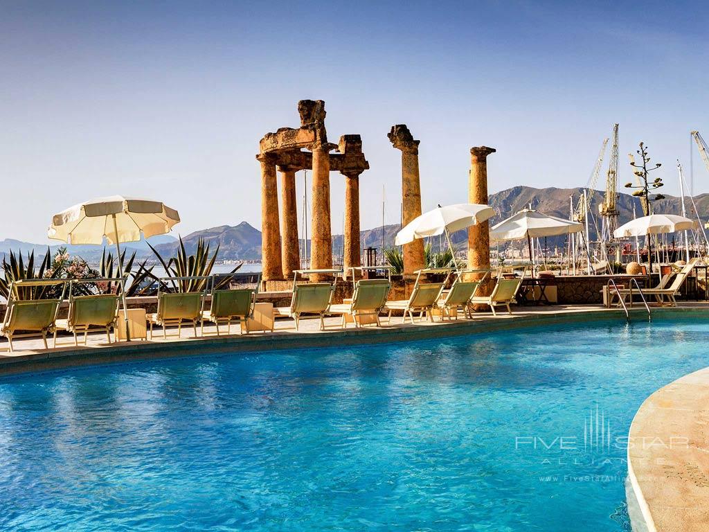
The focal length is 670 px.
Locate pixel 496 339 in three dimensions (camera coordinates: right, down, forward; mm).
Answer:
(2536, 1314, 11867)

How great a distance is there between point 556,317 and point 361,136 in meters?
8.33

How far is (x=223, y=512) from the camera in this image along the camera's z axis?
13.8 feet

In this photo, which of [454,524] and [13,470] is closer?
[454,524]

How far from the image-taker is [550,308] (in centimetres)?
1562

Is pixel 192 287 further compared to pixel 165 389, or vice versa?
pixel 192 287

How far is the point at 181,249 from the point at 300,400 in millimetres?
9400

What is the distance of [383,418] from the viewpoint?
21.0ft

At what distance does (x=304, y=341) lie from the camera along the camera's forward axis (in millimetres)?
10977

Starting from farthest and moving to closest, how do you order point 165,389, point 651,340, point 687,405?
1. point 651,340
2. point 165,389
3. point 687,405

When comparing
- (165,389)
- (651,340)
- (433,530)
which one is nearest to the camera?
(433,530)

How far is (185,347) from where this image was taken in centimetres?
1022

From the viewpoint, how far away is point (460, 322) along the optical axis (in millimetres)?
12672

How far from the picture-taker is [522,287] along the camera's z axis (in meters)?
17.0

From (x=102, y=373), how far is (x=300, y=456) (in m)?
4.78

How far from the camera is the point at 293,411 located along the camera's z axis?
22.1 ft

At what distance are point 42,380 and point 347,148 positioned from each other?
1285 cm

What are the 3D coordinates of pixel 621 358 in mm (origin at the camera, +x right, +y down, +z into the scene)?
(3842, 1331, 9586)

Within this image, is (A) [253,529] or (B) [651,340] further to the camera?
(B) [651,340]

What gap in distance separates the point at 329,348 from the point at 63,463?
240 inches

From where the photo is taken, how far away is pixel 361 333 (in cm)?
1140

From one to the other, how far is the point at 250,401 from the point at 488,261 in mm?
9557

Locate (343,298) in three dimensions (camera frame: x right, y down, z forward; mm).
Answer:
(-260, 734, 15172)
